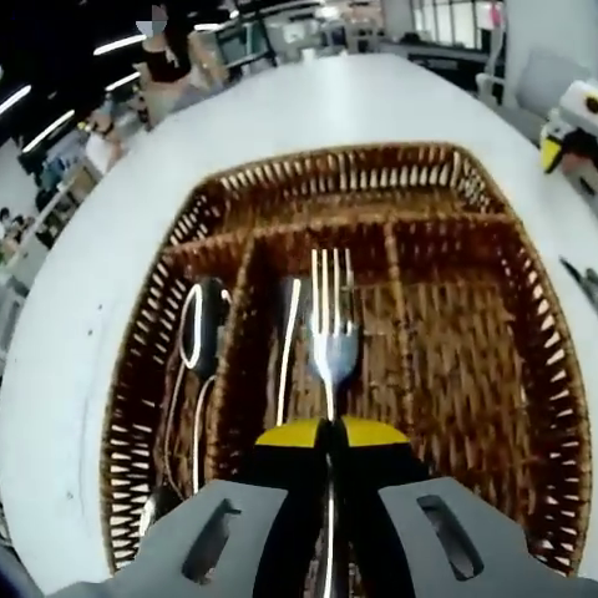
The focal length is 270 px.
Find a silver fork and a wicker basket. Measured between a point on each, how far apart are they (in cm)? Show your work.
Silver fork: pixel (334, 330), depth ≈ 14.7 cm
Wicker basket: pixel (470, 368), depth ≈ 13.0 cm
Difference across the image ≈ 8.0 cm
Depth difference = 14.7 - 13.0 = 1.7 cm
Straight-line distance = √(difference across the image² + depth difference²) = √(8.0² + 1.7²) = 8.2 cm
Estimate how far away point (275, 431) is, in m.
0.097
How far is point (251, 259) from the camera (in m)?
0.152
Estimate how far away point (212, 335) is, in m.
0.151
